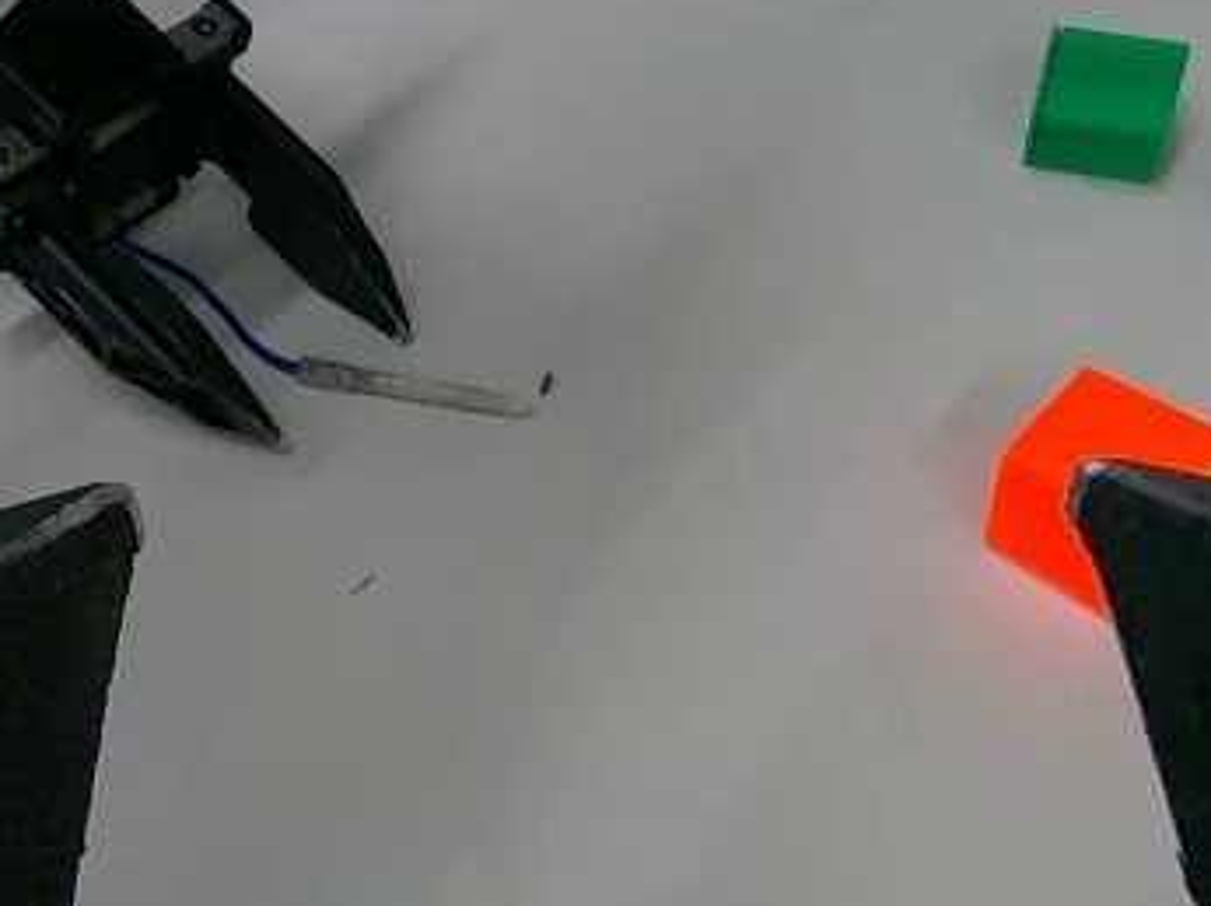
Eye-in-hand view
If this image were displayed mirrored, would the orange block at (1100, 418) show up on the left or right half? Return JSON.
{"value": "left"}
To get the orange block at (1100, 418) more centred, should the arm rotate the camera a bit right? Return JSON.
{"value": "yes"}
